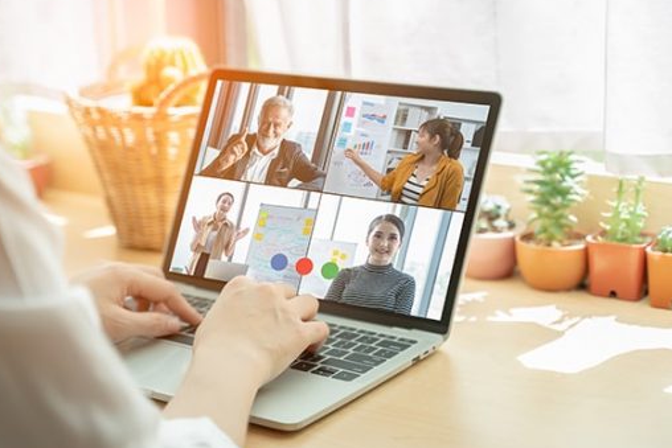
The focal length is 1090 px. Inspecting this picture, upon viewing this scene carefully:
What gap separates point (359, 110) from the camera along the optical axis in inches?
50.1

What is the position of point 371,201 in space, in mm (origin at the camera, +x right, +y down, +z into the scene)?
(39, -25, 1234)

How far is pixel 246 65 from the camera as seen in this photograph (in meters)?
1.63

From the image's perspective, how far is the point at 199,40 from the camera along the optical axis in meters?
1.72

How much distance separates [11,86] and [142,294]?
33.6 inches

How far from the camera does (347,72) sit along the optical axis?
149 cm

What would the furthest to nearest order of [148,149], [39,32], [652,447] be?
[39,32], [148,149], [652,447]

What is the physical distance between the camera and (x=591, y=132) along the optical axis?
4.46 ft

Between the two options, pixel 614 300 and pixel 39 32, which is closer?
pixel 614 300

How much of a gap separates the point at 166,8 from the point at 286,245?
626 millimetres

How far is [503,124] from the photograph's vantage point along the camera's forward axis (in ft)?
4.61

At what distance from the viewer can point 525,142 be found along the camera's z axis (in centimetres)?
140

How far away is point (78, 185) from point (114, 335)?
815mm

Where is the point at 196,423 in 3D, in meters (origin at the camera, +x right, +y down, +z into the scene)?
(-0.10, 0.15, 0.79)

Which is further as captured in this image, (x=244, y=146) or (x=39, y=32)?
(x=39, y=32)

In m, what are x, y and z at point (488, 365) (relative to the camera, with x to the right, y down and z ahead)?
(0.16, 0.15, 1.14)

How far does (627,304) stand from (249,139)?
0.50m

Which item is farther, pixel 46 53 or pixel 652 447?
pixel 46 53

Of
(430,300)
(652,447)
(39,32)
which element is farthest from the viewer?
(39,32)

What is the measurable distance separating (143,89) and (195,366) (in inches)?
27.7

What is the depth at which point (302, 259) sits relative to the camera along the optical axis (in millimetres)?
1247

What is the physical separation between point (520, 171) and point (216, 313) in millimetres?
615

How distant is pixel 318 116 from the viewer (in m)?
1.29
